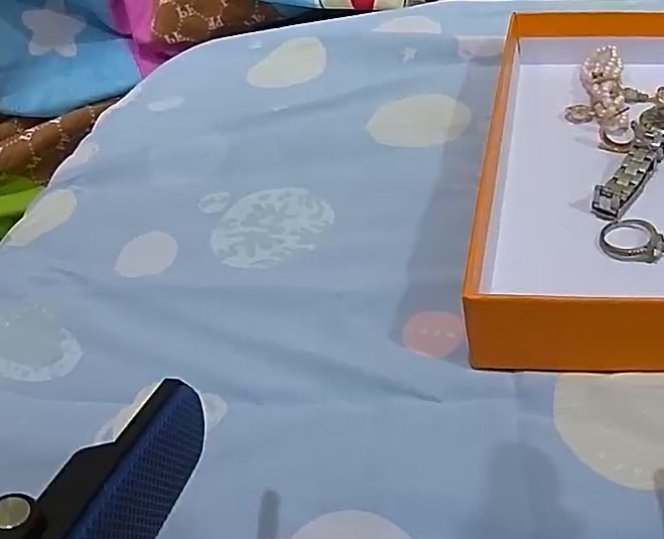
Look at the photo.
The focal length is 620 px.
> Estimate the true distance between the surface at (412, 320) and the silver watch at pixel (644, 160). (Use "skip" if it's out of view.)
about 113 millimeters
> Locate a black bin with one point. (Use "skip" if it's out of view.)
skip
